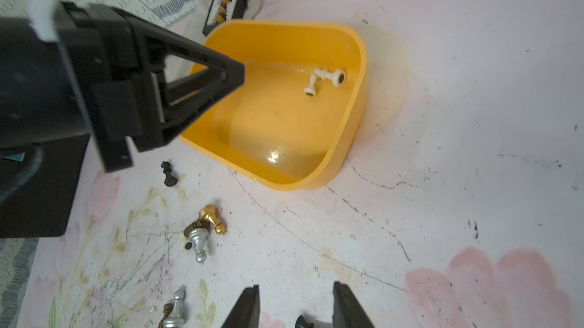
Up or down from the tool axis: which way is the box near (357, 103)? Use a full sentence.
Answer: For pointing at the box near (357, 103), the required vertical shift in the gripper's own frame is up.
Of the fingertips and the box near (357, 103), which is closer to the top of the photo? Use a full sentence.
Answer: The box near (357, 103) is closer to the top edge than the fingertips.
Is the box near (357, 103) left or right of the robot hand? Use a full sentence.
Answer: The lateral correction needed for the box near (357, 103) is to the right.
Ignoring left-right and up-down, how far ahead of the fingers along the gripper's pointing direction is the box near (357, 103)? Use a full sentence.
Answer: In the pointing direction, the distance still to close between the jaws and the box near (357, 103) is 15.3 centimetres.
